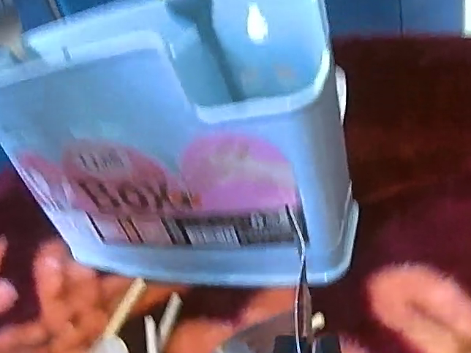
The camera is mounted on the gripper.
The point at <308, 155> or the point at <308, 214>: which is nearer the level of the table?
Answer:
The point at <308, 214>
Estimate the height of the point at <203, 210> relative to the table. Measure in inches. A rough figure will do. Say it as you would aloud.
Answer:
Two inches
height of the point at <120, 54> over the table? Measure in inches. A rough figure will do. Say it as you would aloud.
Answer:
Five inches
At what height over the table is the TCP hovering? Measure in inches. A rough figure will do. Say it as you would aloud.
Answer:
Three inches
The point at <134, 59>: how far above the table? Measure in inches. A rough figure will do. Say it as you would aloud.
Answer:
Five inches
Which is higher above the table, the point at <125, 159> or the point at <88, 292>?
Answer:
The point at <125, 159>
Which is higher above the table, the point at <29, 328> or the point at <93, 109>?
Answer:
The point at <93, 109>
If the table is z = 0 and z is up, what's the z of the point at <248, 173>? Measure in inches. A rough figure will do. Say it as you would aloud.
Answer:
Three inches
